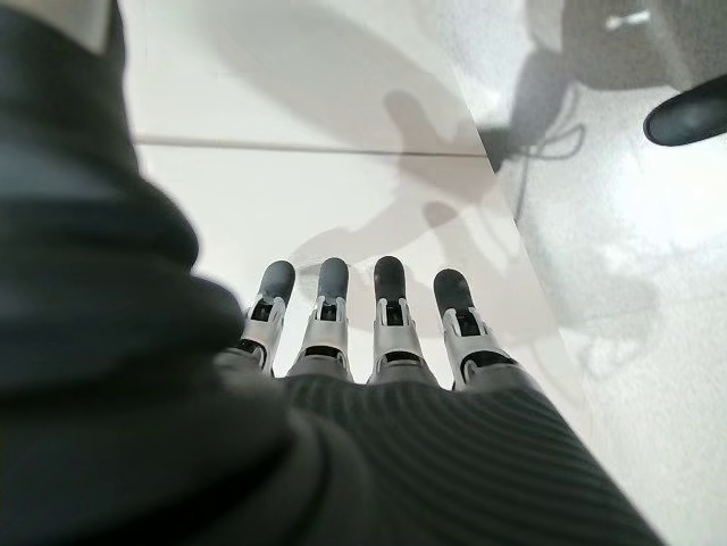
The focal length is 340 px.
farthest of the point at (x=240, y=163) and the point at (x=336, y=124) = the point at (x=336, y=124)
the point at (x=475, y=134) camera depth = 0.453 m
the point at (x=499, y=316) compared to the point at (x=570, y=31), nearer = the point at (x=499, y=316)
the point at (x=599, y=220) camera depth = 0.478 m
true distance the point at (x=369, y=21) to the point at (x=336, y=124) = 0.167 m
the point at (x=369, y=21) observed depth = 0.319 m
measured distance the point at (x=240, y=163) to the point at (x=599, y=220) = 0.529 m
